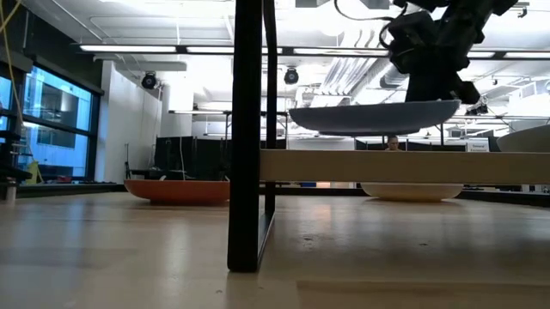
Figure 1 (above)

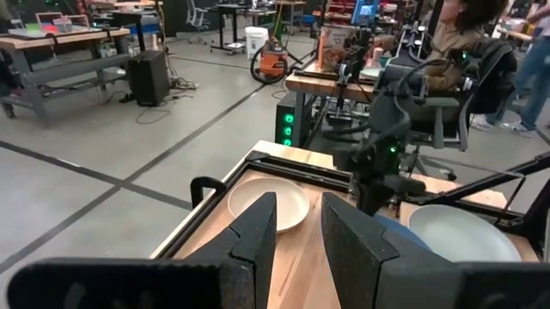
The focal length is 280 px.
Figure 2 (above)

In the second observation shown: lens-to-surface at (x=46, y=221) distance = 1.76 metres
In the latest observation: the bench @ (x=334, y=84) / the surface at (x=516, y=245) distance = 1.25 metres
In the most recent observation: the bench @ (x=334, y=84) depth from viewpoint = 1.68 metres
